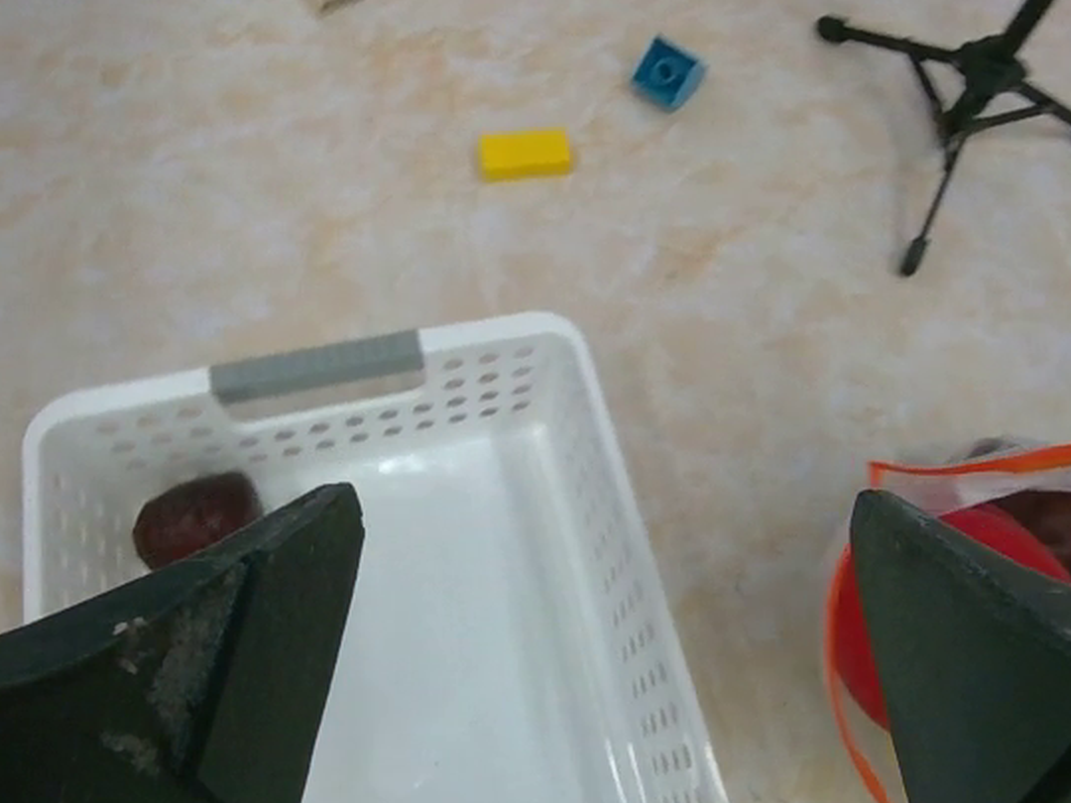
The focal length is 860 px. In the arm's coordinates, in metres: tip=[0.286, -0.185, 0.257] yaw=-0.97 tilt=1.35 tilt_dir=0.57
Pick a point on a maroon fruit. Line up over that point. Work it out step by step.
Maroon fruit: at (209, 504)
Where the gripper would land: (517, 708)
Error right in the picture ≈ -0.128 m
Error up in the picture ≈ 0.067 m
Picture right, in the arm's axes = (cos(yaw), sin(yaw)) = (cos(-0.97), sin(-0.97)) = (0.565, -0.825)
Picture up, in the arm's axes = (-sin(yaw), cos(yaw)) = (0.825, 0.565)
Move = error right × picture right + error up × picture up = -0.128 × (0.565, -0.825) + 0.067 × (0.825, 0.565) = (-0.017, 0.143) m
Goal = tip + move = (0.286, -0.185) + (-0.017, 0.143) = (0.269, -0.042) m
Length of the move = √((-0.017)² + 0.143²) = 0.144 m
Already lined up (within 0.02 m)? 0.144 ≥ 0.02, so no
